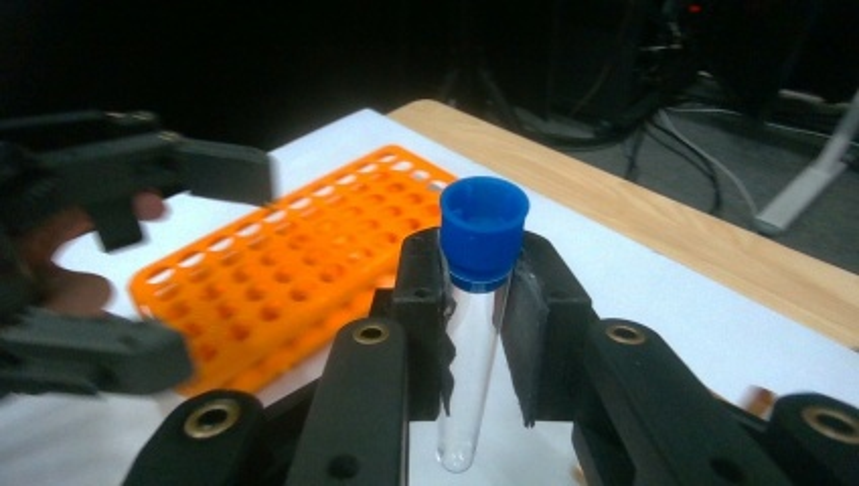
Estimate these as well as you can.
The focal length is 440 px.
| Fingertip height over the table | 17 centimetres |
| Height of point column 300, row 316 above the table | 5 centimetres |
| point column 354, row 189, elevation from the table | 5 centimetres |
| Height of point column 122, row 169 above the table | 17 centimetres |
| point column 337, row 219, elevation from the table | 5 centimetres |
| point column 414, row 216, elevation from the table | 5 centimetres |
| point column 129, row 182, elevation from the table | 17 centimetres |
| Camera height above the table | 25 centimetres |
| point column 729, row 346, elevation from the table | 0 centimetres |
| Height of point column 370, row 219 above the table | 5 centimetres |
